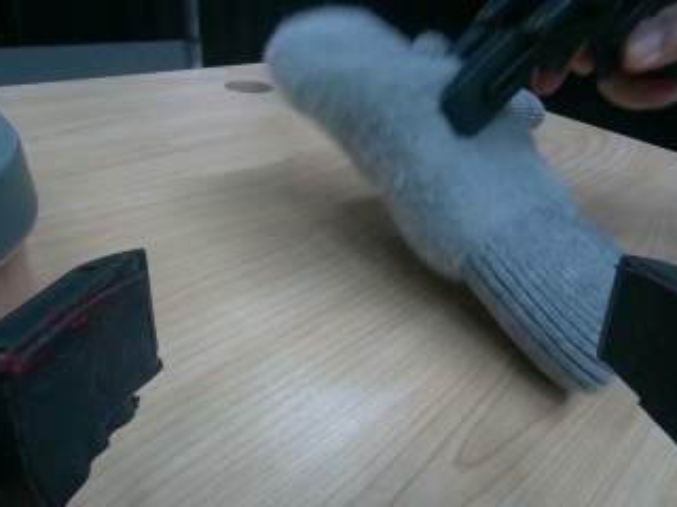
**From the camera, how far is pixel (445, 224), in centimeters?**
approximately 18.5 centimeters

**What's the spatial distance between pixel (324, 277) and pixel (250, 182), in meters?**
approximately 0.107 meters

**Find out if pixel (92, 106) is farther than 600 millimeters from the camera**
no

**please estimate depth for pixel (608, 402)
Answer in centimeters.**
approximately 16.9 centimeters

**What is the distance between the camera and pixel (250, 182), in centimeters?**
approximately 29.3 centimeters

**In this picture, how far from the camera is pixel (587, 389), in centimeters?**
approximately 15.8 centimeters

